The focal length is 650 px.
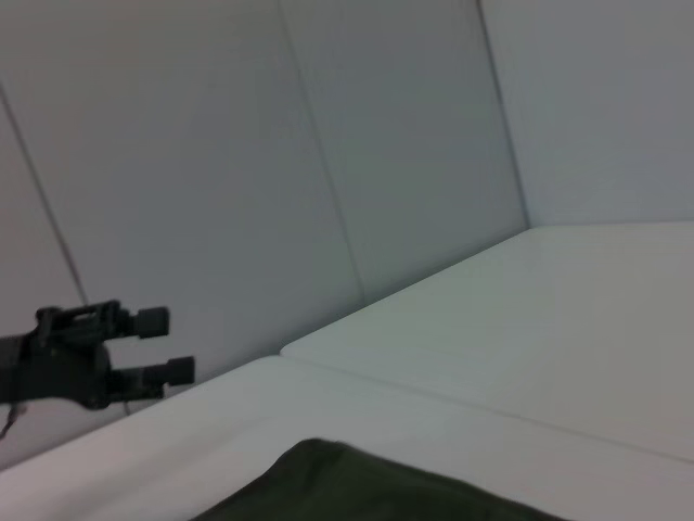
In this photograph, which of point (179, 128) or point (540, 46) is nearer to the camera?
point (179, 128)

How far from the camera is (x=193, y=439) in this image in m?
0.694

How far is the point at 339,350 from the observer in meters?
0.852

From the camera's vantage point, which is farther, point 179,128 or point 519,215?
point 519,215

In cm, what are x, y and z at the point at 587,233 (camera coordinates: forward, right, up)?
(109.1, 38.5, 4.6)

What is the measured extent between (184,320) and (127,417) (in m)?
0.135

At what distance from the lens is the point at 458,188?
3.726 feet

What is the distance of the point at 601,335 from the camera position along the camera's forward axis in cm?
67.9

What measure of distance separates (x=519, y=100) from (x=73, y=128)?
2.391 ft

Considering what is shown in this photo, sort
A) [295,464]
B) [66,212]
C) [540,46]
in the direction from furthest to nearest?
[540,46]
[66,212]
[295,464]

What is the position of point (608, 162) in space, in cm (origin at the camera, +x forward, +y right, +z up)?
(106.1, 40.9, 15.9)

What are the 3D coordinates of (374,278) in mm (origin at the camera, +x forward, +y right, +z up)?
(1042, 33, -27)

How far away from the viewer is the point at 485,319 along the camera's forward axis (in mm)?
818

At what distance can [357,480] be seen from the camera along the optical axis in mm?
515

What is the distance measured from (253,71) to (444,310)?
419 mm

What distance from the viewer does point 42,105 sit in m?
0.748

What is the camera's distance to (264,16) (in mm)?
909

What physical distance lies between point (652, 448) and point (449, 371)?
0.833 feet

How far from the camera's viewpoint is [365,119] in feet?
3.330

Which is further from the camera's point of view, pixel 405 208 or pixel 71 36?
pixel 405 208

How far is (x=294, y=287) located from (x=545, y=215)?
20.25 inches

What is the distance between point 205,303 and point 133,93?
276mm

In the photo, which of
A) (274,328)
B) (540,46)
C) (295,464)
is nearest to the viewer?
(295,464)
